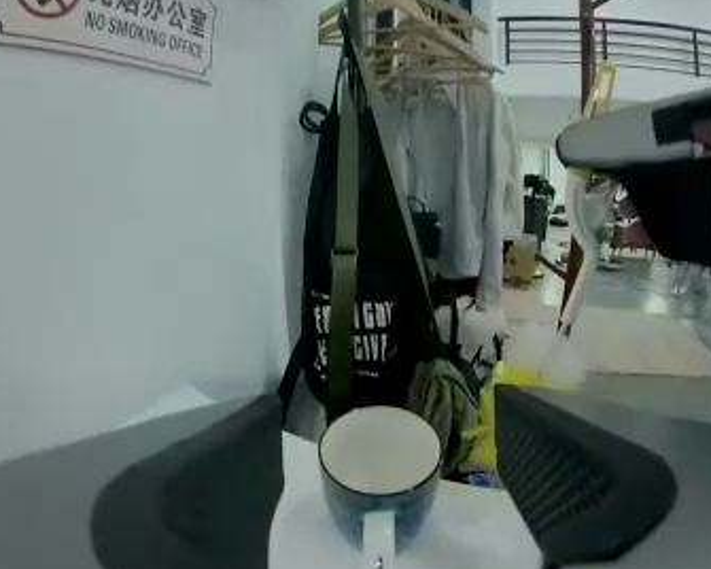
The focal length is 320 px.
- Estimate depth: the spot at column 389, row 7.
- Around 56.3 centimetres.
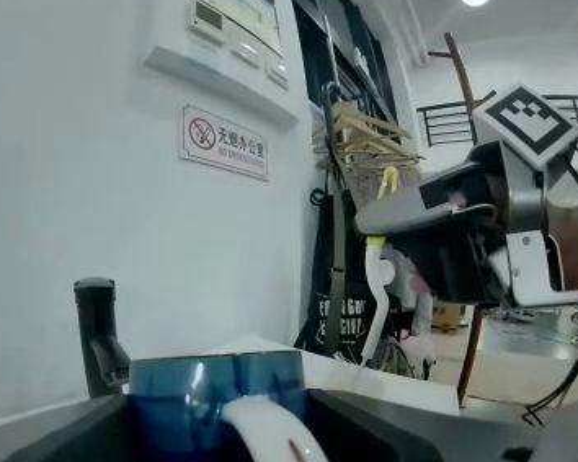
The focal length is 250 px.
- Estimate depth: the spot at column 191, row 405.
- Around 6.6 centimetres.
